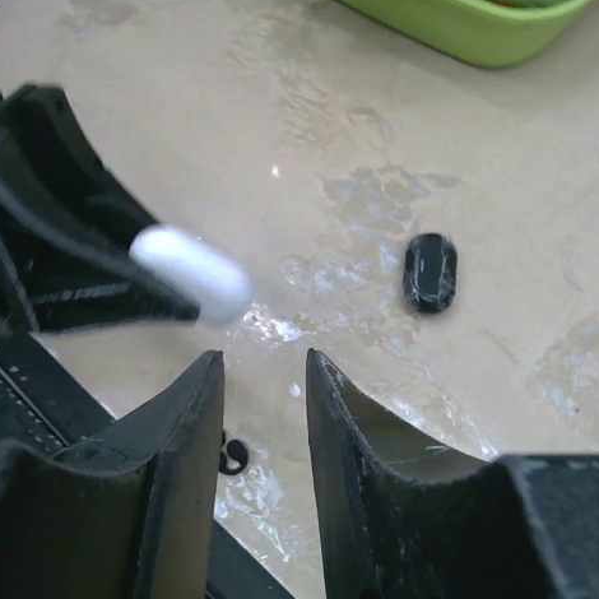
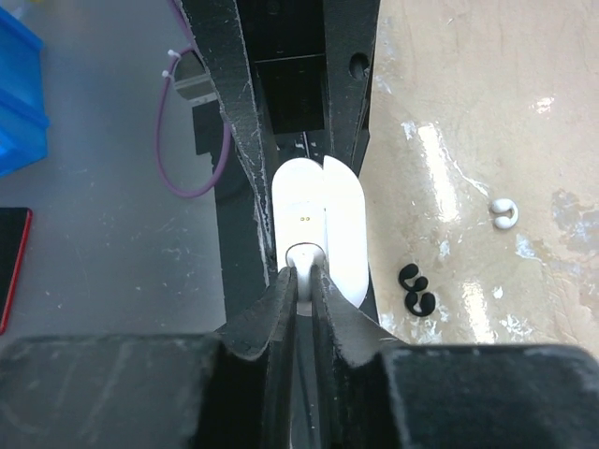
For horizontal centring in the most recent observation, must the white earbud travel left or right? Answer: left
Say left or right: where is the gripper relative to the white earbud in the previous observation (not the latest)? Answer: right
